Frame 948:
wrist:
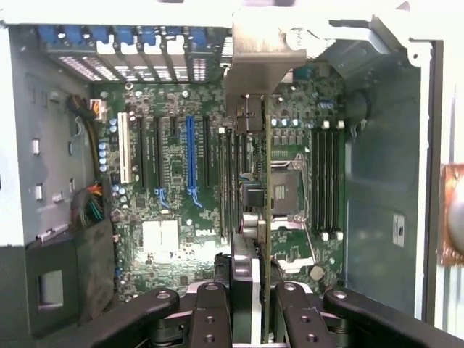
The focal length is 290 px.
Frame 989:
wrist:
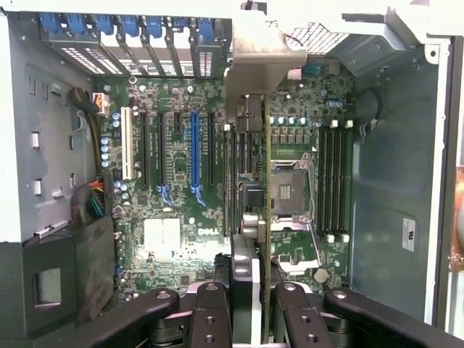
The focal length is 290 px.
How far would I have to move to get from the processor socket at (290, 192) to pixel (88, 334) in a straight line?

0.316 m

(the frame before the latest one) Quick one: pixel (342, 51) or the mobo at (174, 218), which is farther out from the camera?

the mobo at (174, 218)

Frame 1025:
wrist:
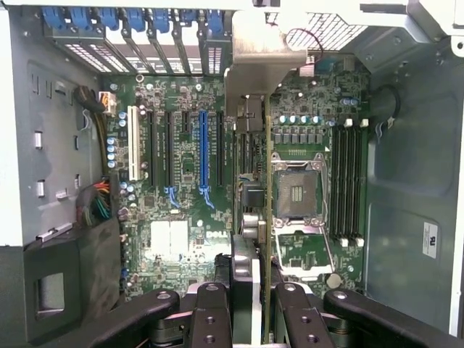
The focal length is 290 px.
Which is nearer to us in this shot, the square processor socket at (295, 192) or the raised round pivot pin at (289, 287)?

the raised round pivot pin

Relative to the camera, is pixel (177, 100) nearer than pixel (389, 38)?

no

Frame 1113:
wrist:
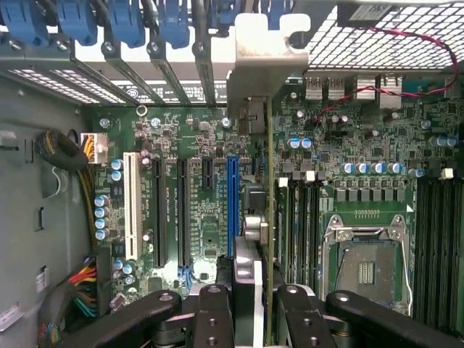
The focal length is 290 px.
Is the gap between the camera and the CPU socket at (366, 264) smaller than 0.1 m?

no

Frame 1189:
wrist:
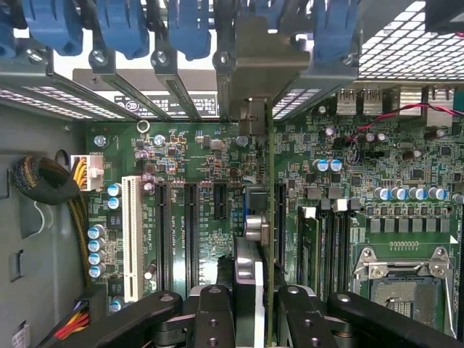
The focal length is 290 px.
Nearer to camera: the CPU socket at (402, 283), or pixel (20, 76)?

pixel (20, 76)

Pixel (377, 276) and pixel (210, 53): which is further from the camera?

pixel (377, 276)

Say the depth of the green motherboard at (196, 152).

0.202 m

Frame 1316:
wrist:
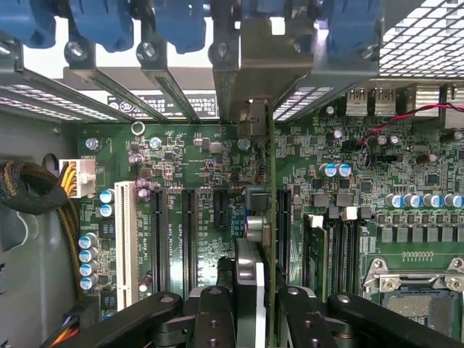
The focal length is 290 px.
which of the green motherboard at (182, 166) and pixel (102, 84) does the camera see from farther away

the green motherboard at (182, 166)

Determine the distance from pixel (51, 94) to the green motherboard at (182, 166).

0.091 m

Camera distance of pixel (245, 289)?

0.109 m

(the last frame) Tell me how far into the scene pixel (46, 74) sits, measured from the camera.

0.086 m

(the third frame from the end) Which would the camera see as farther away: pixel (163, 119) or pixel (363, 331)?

pixel (163, 119)

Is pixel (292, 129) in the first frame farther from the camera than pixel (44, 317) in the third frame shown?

yes

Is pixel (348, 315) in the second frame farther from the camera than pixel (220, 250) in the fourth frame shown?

no

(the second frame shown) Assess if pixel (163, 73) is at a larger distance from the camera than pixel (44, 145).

yes

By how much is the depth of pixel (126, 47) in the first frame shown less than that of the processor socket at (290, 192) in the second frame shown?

0.121 m

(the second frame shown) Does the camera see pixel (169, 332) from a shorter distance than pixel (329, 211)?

yes

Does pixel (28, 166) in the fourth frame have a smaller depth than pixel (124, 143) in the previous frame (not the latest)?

yes

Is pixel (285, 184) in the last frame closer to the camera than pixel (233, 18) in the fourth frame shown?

no

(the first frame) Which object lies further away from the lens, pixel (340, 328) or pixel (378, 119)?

pixel (378, 119)

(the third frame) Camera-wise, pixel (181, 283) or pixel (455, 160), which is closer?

pixel (455, 160)

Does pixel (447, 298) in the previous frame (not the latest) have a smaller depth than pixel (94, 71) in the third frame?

yes

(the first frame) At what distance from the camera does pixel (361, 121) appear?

0.346 m

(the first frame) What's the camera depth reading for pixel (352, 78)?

0.328 m

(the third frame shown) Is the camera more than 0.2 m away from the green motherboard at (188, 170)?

yes

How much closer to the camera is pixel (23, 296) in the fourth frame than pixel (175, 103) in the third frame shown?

0.177 m

